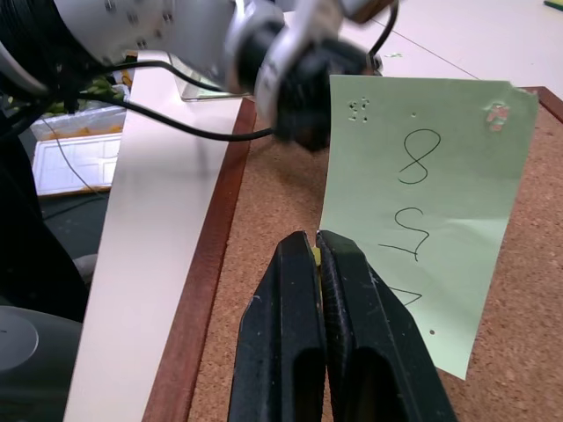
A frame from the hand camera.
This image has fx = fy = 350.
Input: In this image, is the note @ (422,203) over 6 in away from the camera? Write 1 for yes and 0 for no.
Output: 0
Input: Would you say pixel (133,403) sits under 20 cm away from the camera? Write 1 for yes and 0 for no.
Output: 1
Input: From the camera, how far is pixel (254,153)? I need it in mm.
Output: 270 mm.
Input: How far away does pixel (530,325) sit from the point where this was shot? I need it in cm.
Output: 15.5 cm.
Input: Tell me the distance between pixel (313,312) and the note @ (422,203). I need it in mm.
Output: 75 mm.
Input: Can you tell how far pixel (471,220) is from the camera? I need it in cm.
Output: 11.6 cm.
